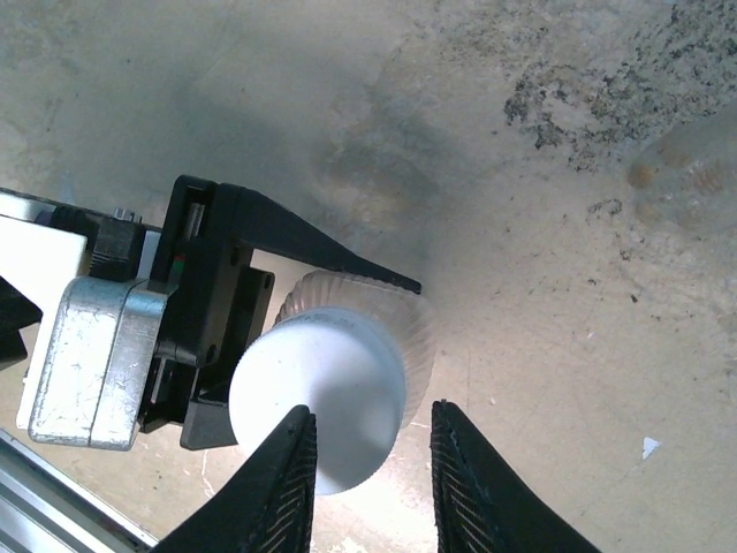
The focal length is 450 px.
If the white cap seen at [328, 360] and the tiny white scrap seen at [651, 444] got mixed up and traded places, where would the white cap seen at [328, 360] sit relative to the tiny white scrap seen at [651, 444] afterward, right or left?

right

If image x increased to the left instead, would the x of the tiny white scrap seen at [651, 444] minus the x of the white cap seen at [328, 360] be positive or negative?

negative

